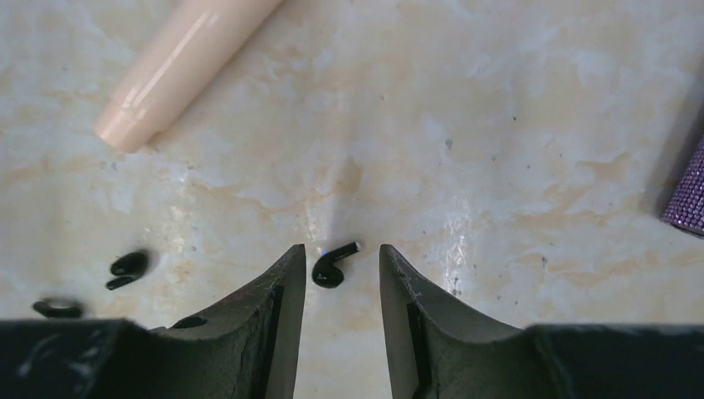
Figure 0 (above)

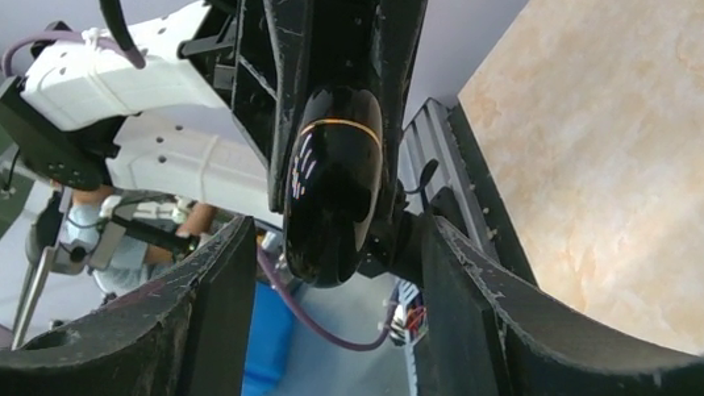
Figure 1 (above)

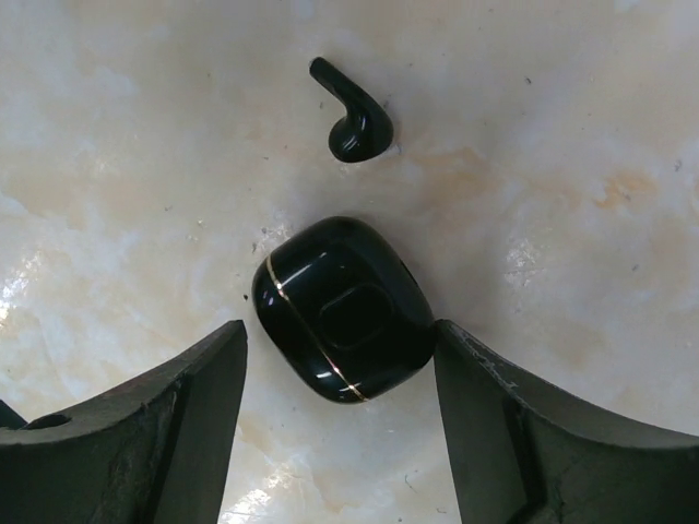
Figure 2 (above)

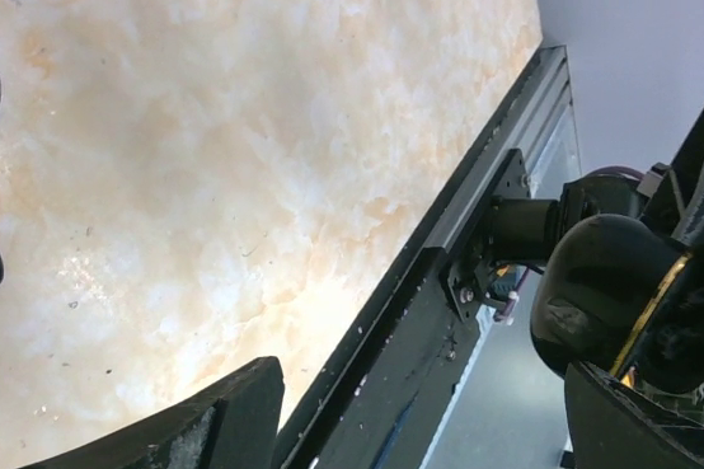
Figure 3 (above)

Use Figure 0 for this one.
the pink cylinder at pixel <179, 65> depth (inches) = 7
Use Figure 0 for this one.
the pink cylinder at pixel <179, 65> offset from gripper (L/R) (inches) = 3 left
